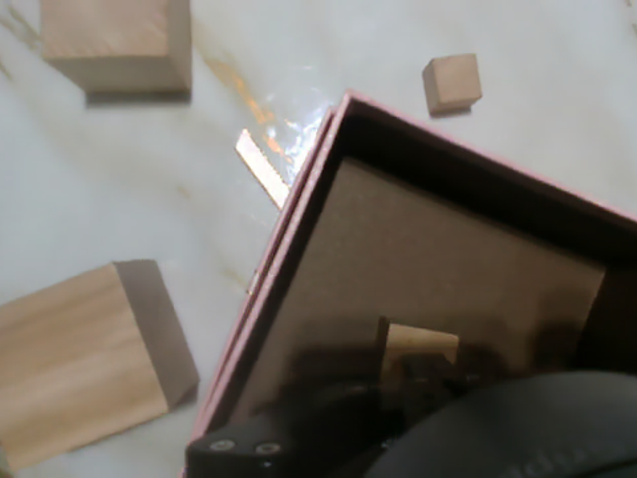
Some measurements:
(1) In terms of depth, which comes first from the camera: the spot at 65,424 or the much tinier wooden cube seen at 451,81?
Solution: spot at 65,424
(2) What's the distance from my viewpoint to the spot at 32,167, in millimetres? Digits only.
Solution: 276
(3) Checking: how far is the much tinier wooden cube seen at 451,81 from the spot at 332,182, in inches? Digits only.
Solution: 2.7
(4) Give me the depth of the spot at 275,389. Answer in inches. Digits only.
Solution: 10.7
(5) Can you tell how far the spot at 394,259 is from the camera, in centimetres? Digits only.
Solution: 27.2
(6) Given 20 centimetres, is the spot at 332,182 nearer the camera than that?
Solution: no
